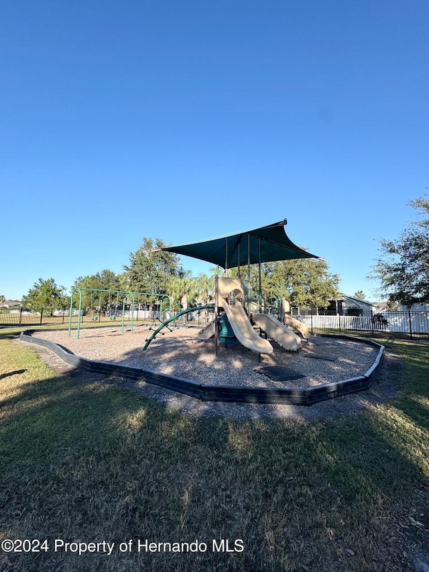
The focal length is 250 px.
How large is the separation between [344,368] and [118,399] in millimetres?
5230

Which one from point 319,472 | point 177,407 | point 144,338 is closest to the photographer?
point 319,472

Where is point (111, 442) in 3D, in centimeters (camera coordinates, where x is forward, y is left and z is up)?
(280, 114, -173)

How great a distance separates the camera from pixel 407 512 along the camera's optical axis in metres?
1.95

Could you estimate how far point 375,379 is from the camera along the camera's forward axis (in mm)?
5551

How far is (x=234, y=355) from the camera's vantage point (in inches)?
298

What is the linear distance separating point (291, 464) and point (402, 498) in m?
0.89

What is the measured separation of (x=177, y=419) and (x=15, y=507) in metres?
1.81

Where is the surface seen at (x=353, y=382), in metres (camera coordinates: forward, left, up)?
(4.71, -2.58, -1.79)

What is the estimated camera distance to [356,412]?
3.81m

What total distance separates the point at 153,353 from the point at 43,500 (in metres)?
5.90

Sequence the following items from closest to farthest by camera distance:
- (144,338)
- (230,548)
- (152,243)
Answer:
(230,548) → (144,338) → (152,243)

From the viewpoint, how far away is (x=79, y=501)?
200cm

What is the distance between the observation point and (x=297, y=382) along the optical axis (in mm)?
5125

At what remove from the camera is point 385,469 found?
246 centimetres

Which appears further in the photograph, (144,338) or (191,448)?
(144,338)

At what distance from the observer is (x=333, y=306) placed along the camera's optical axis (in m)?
37.0

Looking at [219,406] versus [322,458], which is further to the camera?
[219,406]

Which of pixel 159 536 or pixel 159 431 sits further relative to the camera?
pixel 159 431

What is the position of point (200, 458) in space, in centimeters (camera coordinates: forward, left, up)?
(257, 14, -175)

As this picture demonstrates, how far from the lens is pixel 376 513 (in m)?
1.92

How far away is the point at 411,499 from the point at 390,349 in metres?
10.0

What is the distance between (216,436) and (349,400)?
2619 millimetres
